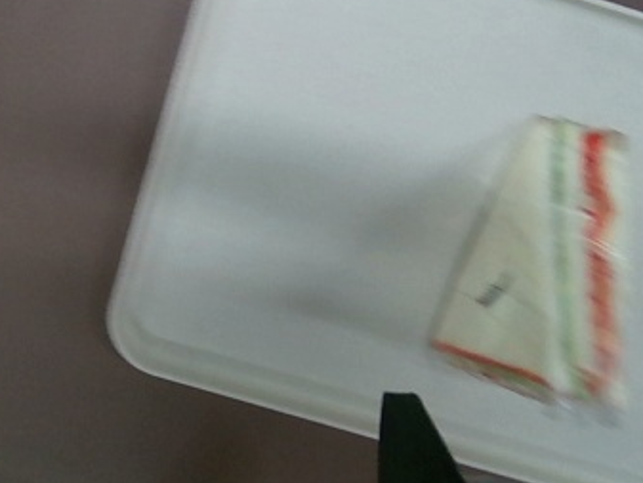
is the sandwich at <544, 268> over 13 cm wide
No
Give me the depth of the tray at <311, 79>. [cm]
About 39.0 cm
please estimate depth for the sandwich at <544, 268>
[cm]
About 39.8 cm
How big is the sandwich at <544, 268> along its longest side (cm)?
About 15.7 cm
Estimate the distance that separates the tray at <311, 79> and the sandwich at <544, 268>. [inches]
About 6.4 in
